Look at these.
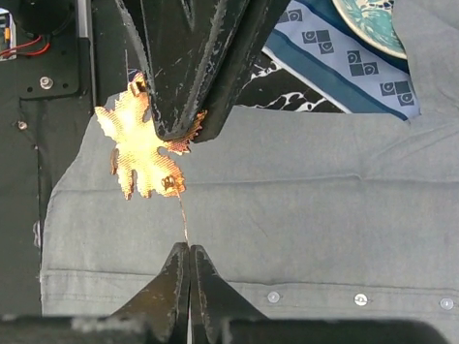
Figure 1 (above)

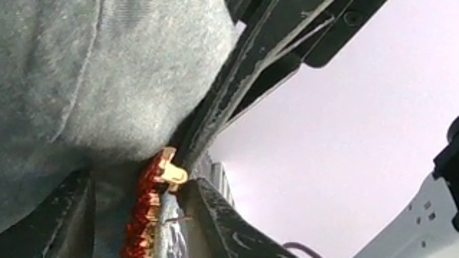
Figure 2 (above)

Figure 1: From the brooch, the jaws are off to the right as seen in the photo.
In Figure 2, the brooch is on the left.
